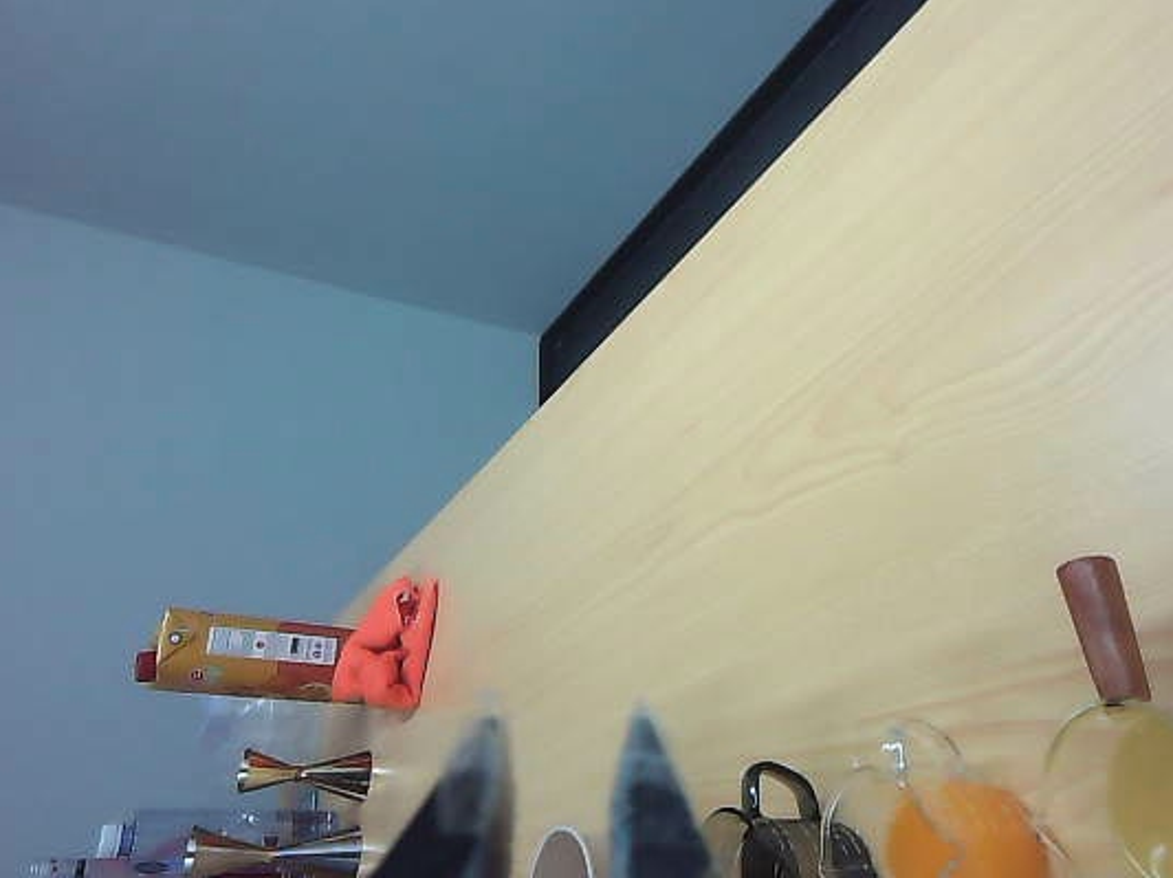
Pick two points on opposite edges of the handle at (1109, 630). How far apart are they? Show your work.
Real span ≈ 1.7 cm
Edge pixels: (1078, 641), (1132, 623)
Span in the image = √((1132 − 1078)² + (641 − 623)²) = 57 px
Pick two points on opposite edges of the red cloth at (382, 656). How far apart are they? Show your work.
Real span ≈ 12.1 cm
Edge pixels: (375, 706), (394, 582)
Span in the image = √((394 − 375)² + (706 − 582)²) = 125 px
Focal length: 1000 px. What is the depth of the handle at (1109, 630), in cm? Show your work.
Depth = focal length × real span ÷ span in the image = 1000 × 1.7 ÷ 57 = 29.8 cm
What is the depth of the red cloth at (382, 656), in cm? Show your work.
Depth = focal length × real span ÷ span in the image = 1000 × 12.1 ÷ 125 = 96.8 cm
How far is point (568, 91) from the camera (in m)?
1.954
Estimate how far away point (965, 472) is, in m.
0.437
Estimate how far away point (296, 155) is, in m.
2.028
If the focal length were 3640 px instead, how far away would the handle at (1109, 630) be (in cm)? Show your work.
Depth = focal length × real span ÷ span in the image = 3640 × 1.7 ÷ 57 = 108.6 cm
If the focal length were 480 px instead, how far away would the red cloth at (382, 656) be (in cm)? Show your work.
Depth = focal length × real span ÷ span in the image = 480 × 12.1 ÷ 125 = 46.5 cm
